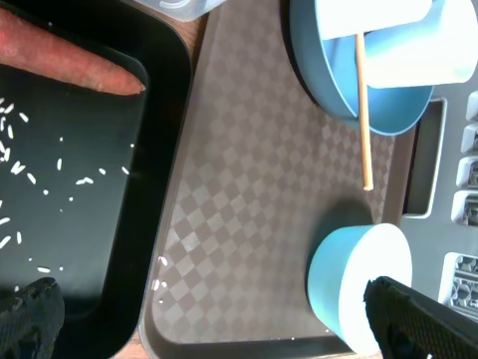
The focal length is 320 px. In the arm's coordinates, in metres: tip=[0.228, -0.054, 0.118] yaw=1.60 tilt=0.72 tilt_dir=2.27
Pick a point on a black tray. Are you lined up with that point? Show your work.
Black tray: pixel (92, 238)
Where the gripper would land if lowered vertically: (96, 230)
Offset right in the image ≈ -0.003 m
Offset up in the image ≈ -0.005 m
Image right, in the arm's axes = (cos(yaw), sin(yaw)) = (cos(1.60), sin(1.60)) = (-0.029, 1.000)
Image up, in the arm's axes = (-sin(yaw), cos(yaw)) = (-1.000, -0.029)
Move = offset right × image right + offset up × image up = -0.003 × (-0.029, 1.000) + (-0.005) × (-1.000, -0.029) = (0.005, -0.003) m
Goal = tip + move = (0.228, -0.054) + (0.005, -0.003) = (0.233, -0.057) m
Distance to move = √(0.005² + (-0.003)²) = 0.006 m
Lined up (within 0.02 m)? 0.006 < 0.02, so yes
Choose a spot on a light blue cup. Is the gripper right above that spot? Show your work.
Light blue cup: pixel (361, 253)
Where the gripper would land if lowered vertically: (96, 230)
Offset right in the image ≈ 0.206 m
Offset up in the image ≈ -0.033 m
Image right, in the arm's axes = (cos(yaw), sin(yaw)) = (cos(1.60), sin(1.60)) = (-0.029, 1.000)
Image up, in the arm's axes = (-sin(yaw), cos(yaw)) = (-1.000, -0.029)
Move = offset right × image right + offset up × image up = 0.206 × (-0.029, 1.000) + (-0.033) × (-1.000, -0.029) = (0.027, 0.207) m
Goal = tip + move = (0.228, -0.054) + (0.027, 0.207) = (0.255, 0.153) m
Distance to move = √(0.027² + 0.207²) = 0.209 m
Lined up (within 0.02 m)? 0.209 ≥ 0.02, so no
